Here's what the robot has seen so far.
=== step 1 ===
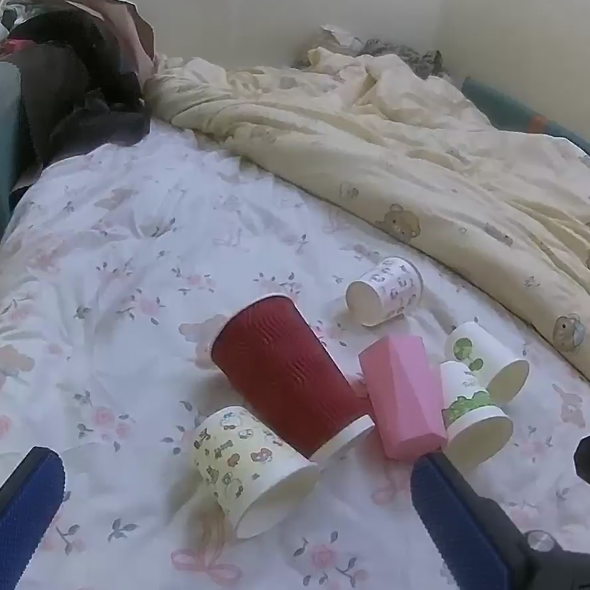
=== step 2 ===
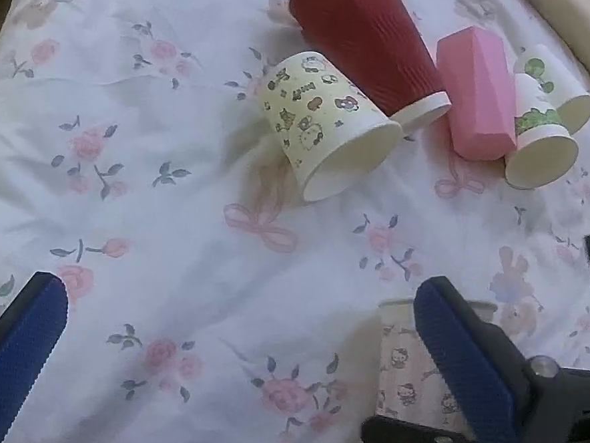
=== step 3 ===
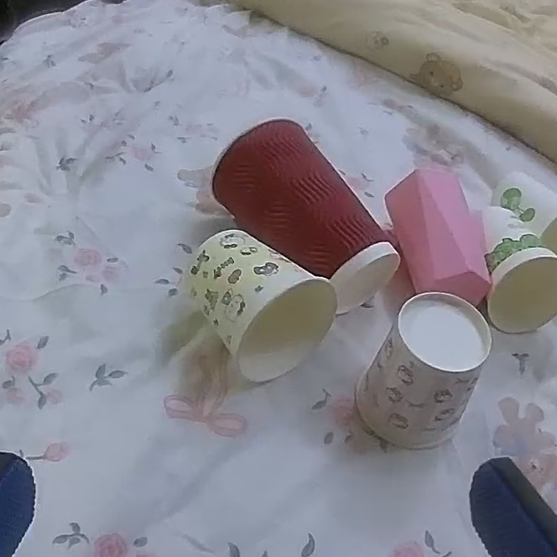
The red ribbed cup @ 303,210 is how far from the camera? 330 mm.
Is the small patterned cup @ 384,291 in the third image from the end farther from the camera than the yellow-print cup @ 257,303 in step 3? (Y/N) Y.
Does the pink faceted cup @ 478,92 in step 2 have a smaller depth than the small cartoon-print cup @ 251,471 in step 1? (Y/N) N.
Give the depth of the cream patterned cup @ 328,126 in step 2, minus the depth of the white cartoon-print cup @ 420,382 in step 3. -40 mm.
